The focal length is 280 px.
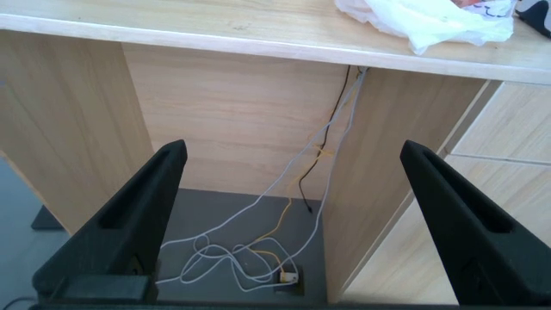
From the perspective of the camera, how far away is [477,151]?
41.3cm

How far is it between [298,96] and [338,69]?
0.515 ft

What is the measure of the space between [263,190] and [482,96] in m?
1.060

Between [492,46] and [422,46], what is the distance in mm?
108

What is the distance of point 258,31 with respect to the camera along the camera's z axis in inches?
13.11

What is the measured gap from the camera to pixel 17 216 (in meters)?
1.222

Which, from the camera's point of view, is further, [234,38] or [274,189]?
[274,189]

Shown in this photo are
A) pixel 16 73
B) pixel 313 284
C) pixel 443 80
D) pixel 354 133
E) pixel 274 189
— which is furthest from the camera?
pixel 274 189

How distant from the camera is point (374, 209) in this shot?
0.725 metres

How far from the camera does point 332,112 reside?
1.007 m

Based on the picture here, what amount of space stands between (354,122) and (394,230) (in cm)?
42.7

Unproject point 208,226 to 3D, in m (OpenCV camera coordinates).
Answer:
(-0.289, 0.289, 1.255)

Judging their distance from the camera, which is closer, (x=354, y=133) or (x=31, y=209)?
(x=354, y=133)

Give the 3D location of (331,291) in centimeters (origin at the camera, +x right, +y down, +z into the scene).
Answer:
(21.0, 47.9, 105.0)

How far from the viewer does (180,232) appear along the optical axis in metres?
1.230

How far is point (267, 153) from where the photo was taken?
1.174 meters

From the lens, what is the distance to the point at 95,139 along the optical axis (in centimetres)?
78.7

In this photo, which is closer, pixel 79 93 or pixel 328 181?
pixel 79 93

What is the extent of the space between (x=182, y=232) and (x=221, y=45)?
1.077 metres

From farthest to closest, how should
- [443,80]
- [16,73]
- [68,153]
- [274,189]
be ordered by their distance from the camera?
[274,189], [68,153], [16,73], [443,80]

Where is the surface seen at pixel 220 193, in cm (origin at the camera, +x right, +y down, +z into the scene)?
(-25.7, 15.5, 136.6)

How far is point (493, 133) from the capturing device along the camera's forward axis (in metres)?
0.387

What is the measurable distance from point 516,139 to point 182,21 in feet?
1.527
